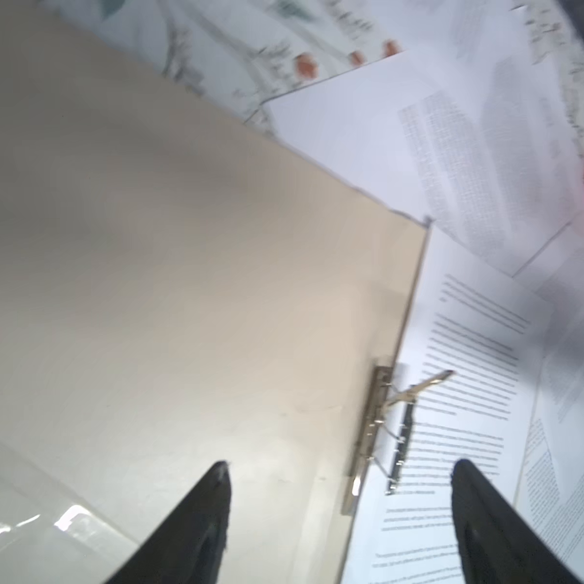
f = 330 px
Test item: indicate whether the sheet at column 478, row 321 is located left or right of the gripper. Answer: The lateral correction needed for the sheet at column 478, row 321 is to the right.
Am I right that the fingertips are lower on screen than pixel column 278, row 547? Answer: No.
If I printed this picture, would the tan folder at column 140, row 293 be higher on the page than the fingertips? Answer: Yes.
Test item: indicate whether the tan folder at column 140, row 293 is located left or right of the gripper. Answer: The lateral correction needed for the tan folder at column 140, row 293 is to the left.
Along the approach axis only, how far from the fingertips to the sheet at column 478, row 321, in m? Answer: For the fingertips to be even with the sheet at column 478, row 321, the arm must advance 0.196 metres.
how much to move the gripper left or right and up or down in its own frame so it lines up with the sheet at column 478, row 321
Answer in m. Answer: To line the gripper up with the sheet at column 478, row 321 in its own frame, it should move 0.130 metres right and 0.070 metres down.
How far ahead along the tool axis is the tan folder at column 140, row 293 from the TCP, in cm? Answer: The approach depth from the fingertips to the tan folder at column 140, row 293 is about 8.5 centimetres.
